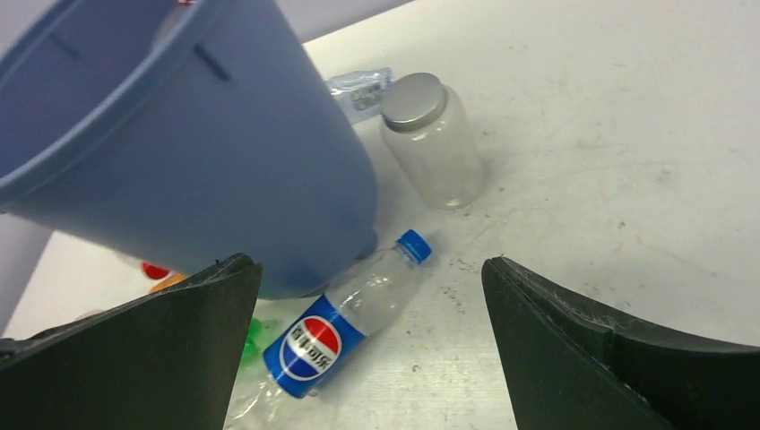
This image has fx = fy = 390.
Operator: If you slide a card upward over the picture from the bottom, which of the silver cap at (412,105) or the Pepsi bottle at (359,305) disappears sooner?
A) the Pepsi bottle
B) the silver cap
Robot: A
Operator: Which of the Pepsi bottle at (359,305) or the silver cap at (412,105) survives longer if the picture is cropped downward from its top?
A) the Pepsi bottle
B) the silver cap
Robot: A
